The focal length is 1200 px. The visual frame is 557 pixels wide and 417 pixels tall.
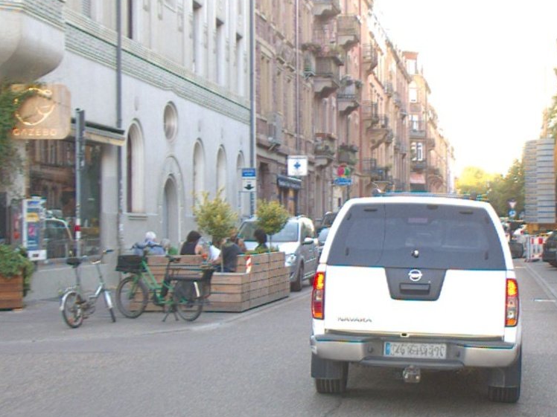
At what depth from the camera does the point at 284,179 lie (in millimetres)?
47998

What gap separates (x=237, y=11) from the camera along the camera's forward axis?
131 feet

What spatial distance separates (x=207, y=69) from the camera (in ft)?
117

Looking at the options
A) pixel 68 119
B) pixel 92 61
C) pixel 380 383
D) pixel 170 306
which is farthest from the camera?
pixel 92 61

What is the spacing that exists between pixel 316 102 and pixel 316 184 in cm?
385

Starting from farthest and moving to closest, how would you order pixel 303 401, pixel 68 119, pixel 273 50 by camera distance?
pixel 273 50, pixel 68 119, pixel 303 401

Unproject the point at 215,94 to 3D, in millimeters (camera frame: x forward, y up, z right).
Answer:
(36597, 3291, -1904)

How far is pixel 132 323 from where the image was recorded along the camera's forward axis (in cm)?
1771

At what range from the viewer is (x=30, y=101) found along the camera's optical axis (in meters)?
20.2

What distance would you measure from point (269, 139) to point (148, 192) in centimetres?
1520

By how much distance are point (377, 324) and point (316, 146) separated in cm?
4756

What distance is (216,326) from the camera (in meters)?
17.2

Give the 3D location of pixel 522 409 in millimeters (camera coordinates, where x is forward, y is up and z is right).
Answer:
(10044, -1625, 2058)

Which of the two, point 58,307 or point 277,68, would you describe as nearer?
point 58,307

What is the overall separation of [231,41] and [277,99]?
9.38m

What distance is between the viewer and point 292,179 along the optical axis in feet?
163

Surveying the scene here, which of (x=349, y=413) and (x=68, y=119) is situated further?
(x=68, y=119)

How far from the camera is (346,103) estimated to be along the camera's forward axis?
6610 centimetres

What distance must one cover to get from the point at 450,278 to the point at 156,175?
825 inches

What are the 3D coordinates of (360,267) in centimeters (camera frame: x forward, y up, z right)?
(974, -46, 66)

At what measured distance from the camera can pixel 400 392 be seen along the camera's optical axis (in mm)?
10850

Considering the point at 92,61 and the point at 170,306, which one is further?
the point at 92,61

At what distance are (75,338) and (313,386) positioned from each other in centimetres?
549
